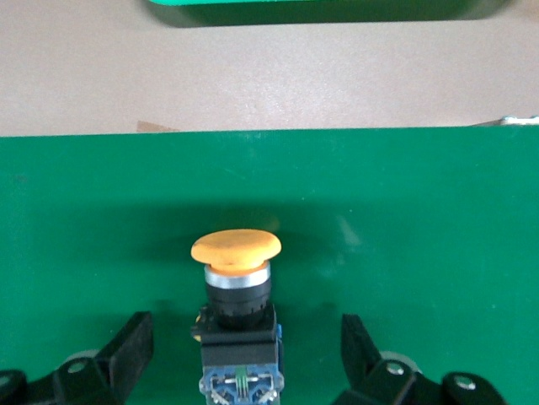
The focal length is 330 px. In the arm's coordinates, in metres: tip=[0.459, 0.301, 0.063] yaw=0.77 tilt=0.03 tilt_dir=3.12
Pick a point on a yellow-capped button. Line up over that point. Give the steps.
Yellow-capped button: at (237, 291)
Going straight down, the gripper lands at: (250, 322)
Gap right in the image ≈ -0.003 m
Gap up in the image ≈ 0.026 m
Image right, in the arm's axes = (cos(yaw), sin(yaw)) = (cos(0.77), sin(0.77)) = (0.718, 0.696)
Image up, in the arm's axes = (-sin(yaw), cos(yaw)) = (-0.696, 0.718)
Move = gap right × image right + gap up × image up = -0.003 × (0.718, 0.696) + 0.026 × (-0.696, 0.718) = (-0.020, 0.017) m
Target = tip + move = (0.459, 0.301) + (-0.020, 0.017) = (0.439, 0.318) m
Distance to move = √((-0.020)² + 0.017²) = 0.026 m
Lined up to begin with (within 0.02 m)? 0.026 ≥ 0.02, so no
